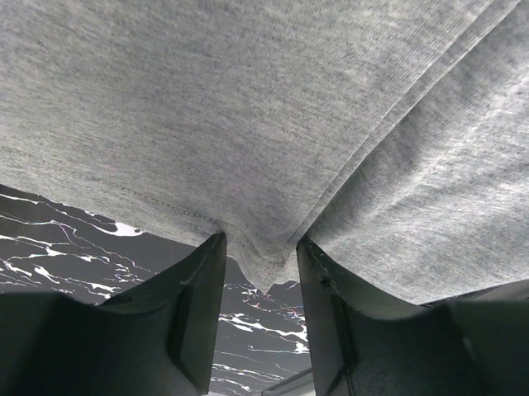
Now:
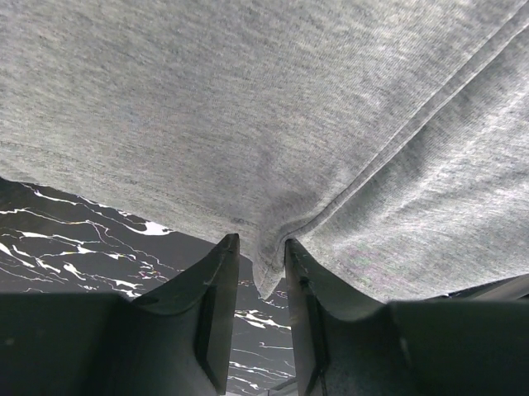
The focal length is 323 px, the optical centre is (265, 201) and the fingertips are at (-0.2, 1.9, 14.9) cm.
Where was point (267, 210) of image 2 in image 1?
[245, 211]
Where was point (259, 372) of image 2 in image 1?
[250, 375]
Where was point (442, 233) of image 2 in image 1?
[439, 233]
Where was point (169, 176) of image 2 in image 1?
[134, 172]
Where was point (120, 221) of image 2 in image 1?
[87, 221]
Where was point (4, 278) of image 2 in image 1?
out of view
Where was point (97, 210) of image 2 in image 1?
[61, 210]
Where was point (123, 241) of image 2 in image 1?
[94, 242]
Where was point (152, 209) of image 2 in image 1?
[119, 208]
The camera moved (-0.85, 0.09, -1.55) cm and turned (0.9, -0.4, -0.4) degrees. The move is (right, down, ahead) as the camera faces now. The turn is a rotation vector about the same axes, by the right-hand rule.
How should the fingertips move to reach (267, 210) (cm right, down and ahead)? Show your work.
Match in image 1: (245, 211)
Lens distortion: small
Corrected for the turn = (245, 211) rotated by (-0.9, 0.4, 0.4) degrees = (247, 216)
Shift in x = 247 - 267 = -20 px
Pixels from centre = 247 - 265 = -18 px
Depth = (focal length × move right - pixels from centre × move ahead) / shift = (323 × (-0.85) - (-18) × (-1.55)) / (-20) = (-274.55 - 27.9) / (-20) = -302.45 / (-20) = 15.1 cm
Right of the camera = (x - centre x) × depth / focal length = (267 - 265) × 15.1 / 323 = 0.1 cm
Down from the camera = (y - centre y) × depth / focal length = (210 - 201) × 15.1 / 323 = 0.4 cm
From the fingertips = (right, down, depth) - fingertips = (0.1, 0.4, 15.1) - (-0.2, 1.9, 14.9) = (0.3, -1.5, 0.2) cm
Between the fingers? maybe
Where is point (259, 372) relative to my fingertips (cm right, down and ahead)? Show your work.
Match in image 1: (250, 375)
Lens distortion: small
Corrected for the turn = (250, 375) rotated by (-0.9, 0.4, 0.4) degrees = (251, 381)
Shift in y = 381 - 372 = 9 px, too small to triangulate
Estimated depth ≈ 34.8 cm
Right of the camera ≈ -0.6 cm
Down from the camera ≈ 18.7 cm
From the fingertips = (right, down, depth) - fingertips = (-0.6, 18.7, 34.8) - (-0.2, 1.9, 14.9) = (-0.4, 16.8, 19.9) cm
Between the fingers? no
